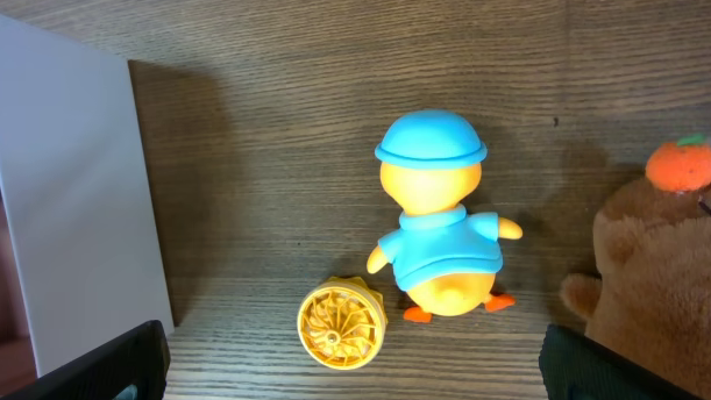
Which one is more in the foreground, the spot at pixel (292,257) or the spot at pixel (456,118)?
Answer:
The spot at pixel (456,118) is closer to the camera.
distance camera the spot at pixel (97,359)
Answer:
Roughly 7.0 centimeters.
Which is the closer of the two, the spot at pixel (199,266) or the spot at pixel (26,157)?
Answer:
That would be the spot at pixel (26,157).
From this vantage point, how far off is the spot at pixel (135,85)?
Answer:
Maybe 25.4 centimeters.
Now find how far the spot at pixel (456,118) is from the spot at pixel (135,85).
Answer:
Around 21.3 centimeters.
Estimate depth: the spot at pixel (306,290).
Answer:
About 24.1 centimeters.
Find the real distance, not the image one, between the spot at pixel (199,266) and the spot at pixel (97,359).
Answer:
Looks like 19.5 centimeters.
